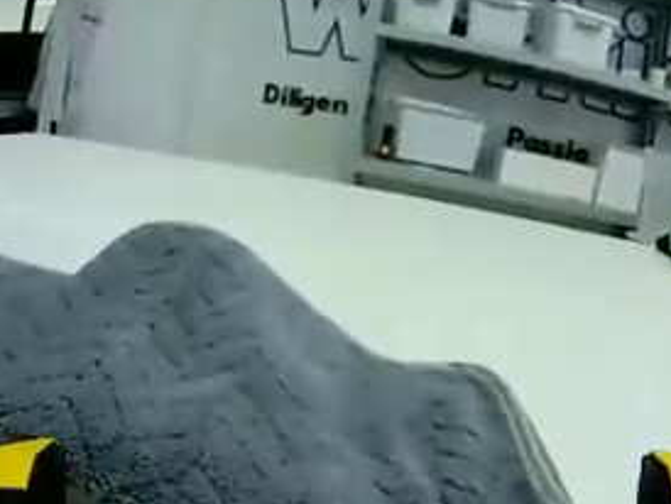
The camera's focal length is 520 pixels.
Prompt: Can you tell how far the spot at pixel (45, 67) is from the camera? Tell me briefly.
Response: 2.26 m from the camera.

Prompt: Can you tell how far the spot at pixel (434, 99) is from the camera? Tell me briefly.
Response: 2.55 m from the camera.

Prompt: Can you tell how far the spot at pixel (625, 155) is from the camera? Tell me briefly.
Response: 2.08 m from the camera.

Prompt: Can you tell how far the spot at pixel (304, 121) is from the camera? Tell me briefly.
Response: 2.68 m from the camera.

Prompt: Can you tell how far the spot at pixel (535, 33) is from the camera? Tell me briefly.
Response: 2.01 m from the camera.

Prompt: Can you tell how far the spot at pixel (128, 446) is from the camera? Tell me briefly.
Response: 0.15 m from the camera.

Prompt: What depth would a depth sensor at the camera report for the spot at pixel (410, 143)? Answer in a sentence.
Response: It's about 2.24 m away.

